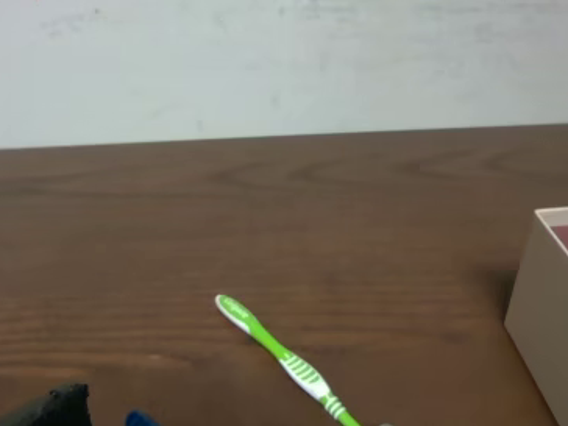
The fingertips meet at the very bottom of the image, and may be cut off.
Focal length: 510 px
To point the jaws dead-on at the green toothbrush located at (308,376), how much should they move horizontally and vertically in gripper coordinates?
left 0.8 centimetres, down 13.4 centimetres
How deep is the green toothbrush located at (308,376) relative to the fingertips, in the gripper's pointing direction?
15.4 centimetres
